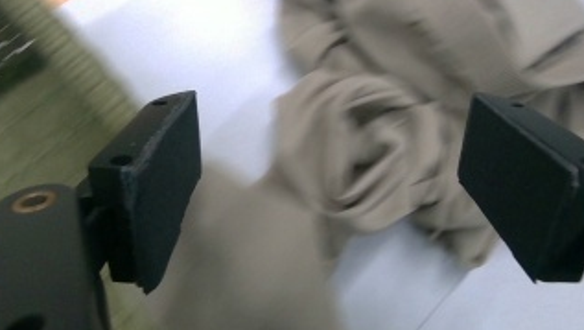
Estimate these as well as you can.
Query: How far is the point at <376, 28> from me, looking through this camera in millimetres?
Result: 213 mm
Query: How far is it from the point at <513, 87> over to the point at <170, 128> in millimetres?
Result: 155 mm
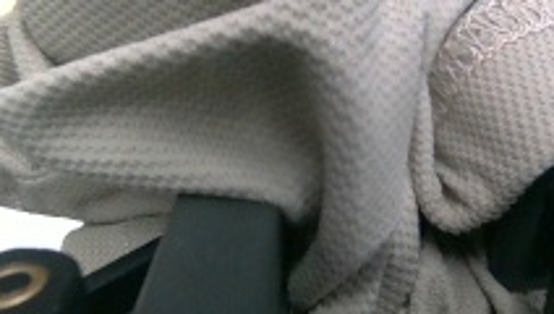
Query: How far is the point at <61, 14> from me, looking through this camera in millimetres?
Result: 90 mm
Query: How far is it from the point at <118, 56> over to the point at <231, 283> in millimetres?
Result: 34 mm
